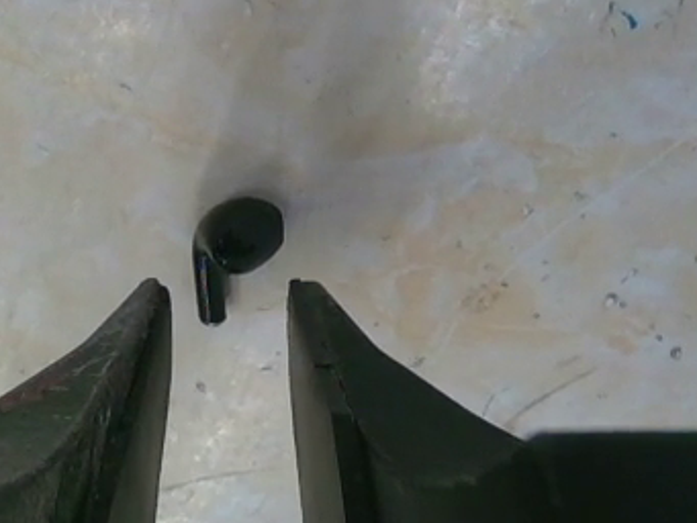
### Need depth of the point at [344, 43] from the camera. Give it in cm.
Close to 14.1 cm.

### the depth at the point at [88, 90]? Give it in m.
Approximately 0.145 m.

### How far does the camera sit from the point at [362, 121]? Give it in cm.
Around 15.0 cm.

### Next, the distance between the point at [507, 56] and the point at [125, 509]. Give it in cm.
I'd say 9.8 cm.

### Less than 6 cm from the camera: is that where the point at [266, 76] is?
No

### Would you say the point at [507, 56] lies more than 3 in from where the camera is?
Yes

